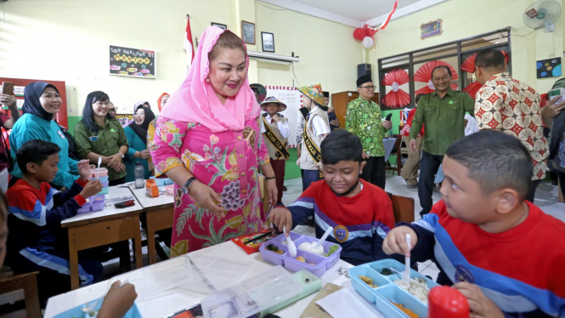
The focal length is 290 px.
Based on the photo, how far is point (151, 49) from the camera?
4.34 meters

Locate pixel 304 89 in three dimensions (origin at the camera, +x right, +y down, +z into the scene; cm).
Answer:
(24, -76, 320)

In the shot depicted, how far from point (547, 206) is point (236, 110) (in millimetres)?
4132

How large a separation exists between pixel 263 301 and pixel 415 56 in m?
7.19

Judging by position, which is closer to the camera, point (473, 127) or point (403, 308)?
point (403, 308)

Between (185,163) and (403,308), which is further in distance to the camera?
(185,163)

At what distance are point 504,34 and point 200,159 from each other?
254 inches

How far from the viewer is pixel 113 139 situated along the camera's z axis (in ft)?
9.82

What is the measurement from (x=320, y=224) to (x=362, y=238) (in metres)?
0.20

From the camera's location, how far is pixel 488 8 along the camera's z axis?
5418 millimetres

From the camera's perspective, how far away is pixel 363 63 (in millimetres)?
7324

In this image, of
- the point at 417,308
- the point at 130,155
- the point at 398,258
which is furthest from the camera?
the point at 130,155

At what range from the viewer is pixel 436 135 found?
292 cm

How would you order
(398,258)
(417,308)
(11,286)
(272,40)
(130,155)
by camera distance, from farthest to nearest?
(272,40) > (130,155) > (11,286) > (398,258) > (417,308)

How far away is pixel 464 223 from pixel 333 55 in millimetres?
6458

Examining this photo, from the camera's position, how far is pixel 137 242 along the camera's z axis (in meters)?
1.95

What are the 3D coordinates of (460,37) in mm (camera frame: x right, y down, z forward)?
(3588, -2446, 5844)

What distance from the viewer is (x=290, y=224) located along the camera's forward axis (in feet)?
3.88

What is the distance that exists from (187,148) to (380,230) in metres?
0.90

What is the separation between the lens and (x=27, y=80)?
137 inches

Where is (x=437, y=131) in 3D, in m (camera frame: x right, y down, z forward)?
(1.57, -0.28, 2.93)

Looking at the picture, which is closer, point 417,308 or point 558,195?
point 417,308

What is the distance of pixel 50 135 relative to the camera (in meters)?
2.26
